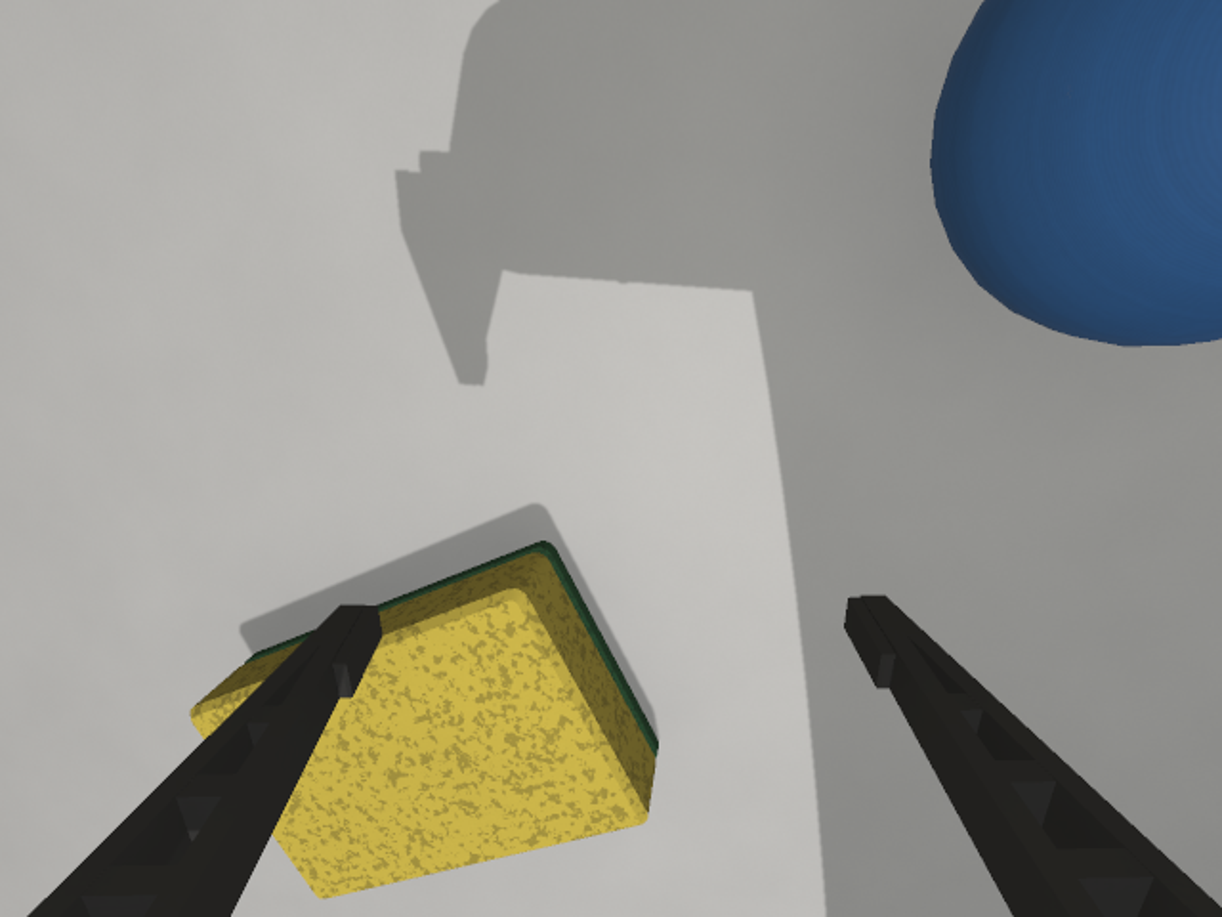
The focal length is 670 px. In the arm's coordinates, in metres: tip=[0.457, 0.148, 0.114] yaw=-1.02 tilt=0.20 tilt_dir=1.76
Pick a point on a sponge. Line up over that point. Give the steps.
Sponge: at (464, 732)
Going straight down, the gripper lands at: (655, 485)
Offset right in the picture ≈ -0.044 m
Offset up in the picture ≈ -0.057 m
Picture right, in the arm's axes = (cos(yaw), sin(yaw)) = (cos(-1.02), sin(-1.02)) = (0.523, -0.852)
Picture up, in the arm's axes = (-sin(yaw), cos(yaw)) = (0.852, 0.523)
Move = offset right * picture right + offset up * picture up = -0.044 * (0.523, -0.852) + (-0.057) * (0.852, 0.523) = (-0.072, 0.008) m
New position = tip + move = (0.457, 0.148) + (-0.072, 0.008) = (0.385, 0.156) m
Length of the move = sqrt((-0.072)^2 + 0.008^2) = 0.072 m
Lined up already (within 0.02 m)? 0.072 >= 0.02, so no
